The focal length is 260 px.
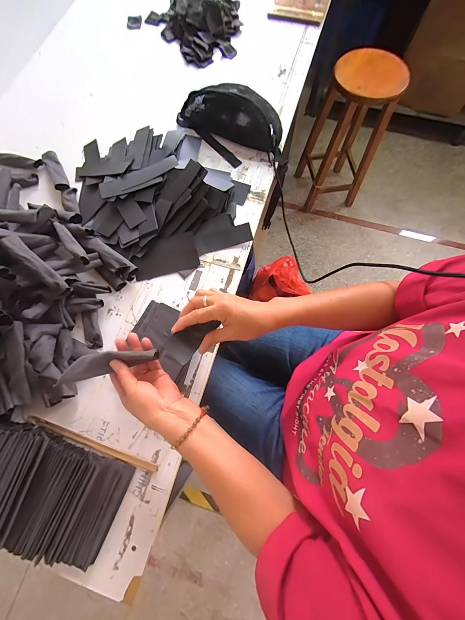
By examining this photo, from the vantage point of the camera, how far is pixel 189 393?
51.1 cm

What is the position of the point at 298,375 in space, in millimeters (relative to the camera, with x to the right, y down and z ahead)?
(126, 126, 493)

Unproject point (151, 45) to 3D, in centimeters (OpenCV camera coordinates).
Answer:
(-26.3, -86.5, 83.9)

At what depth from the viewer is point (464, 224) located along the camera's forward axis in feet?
4.849

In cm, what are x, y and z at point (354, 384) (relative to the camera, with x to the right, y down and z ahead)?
(14.4, 8.8, 30.4)

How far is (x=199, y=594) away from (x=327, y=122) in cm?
260.4

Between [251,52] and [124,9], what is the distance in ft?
1.558

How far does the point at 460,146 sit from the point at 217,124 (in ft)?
5.945

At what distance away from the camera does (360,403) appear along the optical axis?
28.4cm

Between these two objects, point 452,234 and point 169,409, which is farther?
point 452,234

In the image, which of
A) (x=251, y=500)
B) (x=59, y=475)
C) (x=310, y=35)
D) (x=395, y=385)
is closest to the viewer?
(x=395, y=385)

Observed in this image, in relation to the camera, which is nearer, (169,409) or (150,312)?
(169,409)

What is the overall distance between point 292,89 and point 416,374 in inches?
34.09

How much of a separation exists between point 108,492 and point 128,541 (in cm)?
8.6

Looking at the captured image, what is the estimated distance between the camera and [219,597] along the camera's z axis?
3.370 feet

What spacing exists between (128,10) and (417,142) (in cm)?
164.4

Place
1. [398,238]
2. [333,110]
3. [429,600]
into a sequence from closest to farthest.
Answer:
[429,600] → [398,238] → [333,110]

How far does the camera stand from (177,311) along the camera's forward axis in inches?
21.01

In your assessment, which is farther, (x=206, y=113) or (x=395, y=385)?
(x=206, y=113)

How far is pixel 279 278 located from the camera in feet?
3.819

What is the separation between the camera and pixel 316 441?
324 millimetres

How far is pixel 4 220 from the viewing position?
0.535 metres

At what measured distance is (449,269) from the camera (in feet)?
1.103
